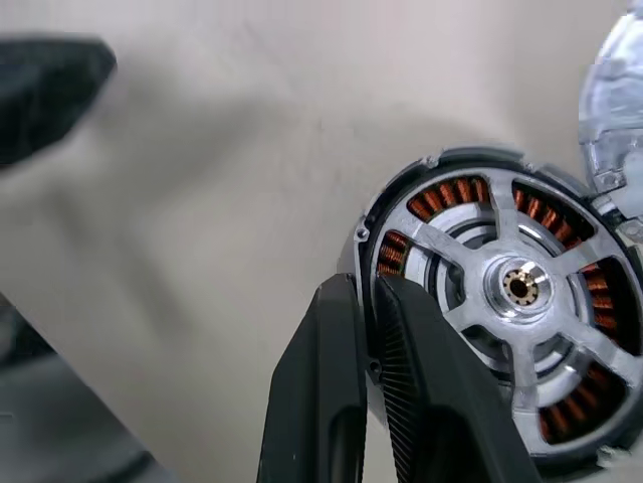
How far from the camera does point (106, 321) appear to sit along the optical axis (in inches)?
6.59

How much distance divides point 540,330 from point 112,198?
176mm

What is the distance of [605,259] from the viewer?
10.3cm

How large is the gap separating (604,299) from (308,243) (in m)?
0.099

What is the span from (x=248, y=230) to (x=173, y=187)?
4.2 centimetres

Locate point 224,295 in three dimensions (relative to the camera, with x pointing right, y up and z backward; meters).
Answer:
(-0.038, -0.021, -0.161)

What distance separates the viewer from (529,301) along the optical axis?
9.6cm

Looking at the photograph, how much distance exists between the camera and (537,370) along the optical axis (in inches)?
3.86

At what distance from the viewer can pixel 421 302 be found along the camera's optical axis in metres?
0.077

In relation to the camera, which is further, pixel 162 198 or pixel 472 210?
pixel 162 198

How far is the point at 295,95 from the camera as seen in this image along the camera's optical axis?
17.9 centimetres

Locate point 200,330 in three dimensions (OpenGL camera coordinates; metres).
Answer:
(-0.047, -0.035, -0.158)

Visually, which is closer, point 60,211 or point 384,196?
point 384,196

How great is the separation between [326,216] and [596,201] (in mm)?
91

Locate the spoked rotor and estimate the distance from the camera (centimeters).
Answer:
[521,287], 9.7 centimeters

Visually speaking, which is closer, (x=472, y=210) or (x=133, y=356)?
(x=472, y=210)

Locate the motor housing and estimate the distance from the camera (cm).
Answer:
[492,303], 9.6 cm

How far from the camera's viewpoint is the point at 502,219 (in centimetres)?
10.2

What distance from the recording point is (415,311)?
0.075 metres
